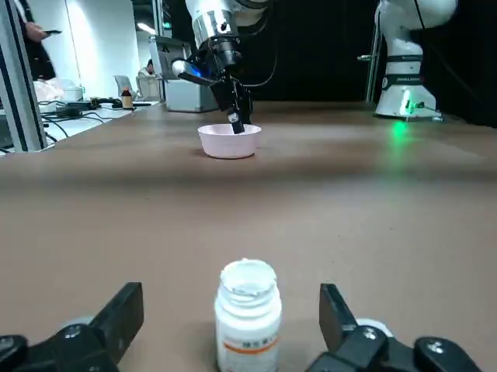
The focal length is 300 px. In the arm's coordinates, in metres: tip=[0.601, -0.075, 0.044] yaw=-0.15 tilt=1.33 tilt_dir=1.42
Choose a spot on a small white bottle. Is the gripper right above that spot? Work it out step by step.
Small white bottle: pixel (246, 315)
Spot straight below the gripper: (233, 287)
Gap right in the picture ~ 0.007 m
Gap up in the picture ~ -0.018 m
Picture right, in the arm's axes = (cos(yaw), sin(yaw)) = (cos(-0.15), sin(-0.15)) = (0.989, -0.149)
Picture up, in the arm's axes = (-sin(yaw), cos(yaw)) = (0.149, 0.989)
Move = gap right * picture right + gap up * picture up = 0.007 * (0.989, -0.149) + (-0.018) * (0.149, 0.989) = (0.004, -0.019) m
Target = tip + move = (0.601, -0.075) + (0.004, -0.019) = (0.605, -0.094) m
Length of the move = sqrt(0.004**2 + (-0.019)**2) = 0.019 m
Lined up (within 0.02 m)? 0.019 < 0.02, so yes
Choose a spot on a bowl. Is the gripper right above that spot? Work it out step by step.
Bowl: pixel (230, 140)
Spot straight below the gripper: (233, 287)
Gap right in the picture ~ -0.032 m
Gap up in the picture ~ 0.393 m
Picture right, in the arm's axes = (cos(yaw), sin(yaw)) = (cos(-0.15), sin(-0.15)) = (0.989, -0.149)
Picture up, in the arm's axes = (-sin(yaw), cos(yaw)) = (0.149, 0.989)
Move = gap right * picture right + gap up * picture up = -0.032 * (0.989, -0.149) + 0.393 * (0.149, 0.989) = (0.027, 0.393) m
Target = tip + move = (0.601, -0.075) + (0.027, 0.393) = (0.628, 0.318) m
Length of the move = sqrt(0.027**2 + 0.393**2) = 0.394 m
Lined up (within 0.02 m)? 0.394 >= 0.02, so no
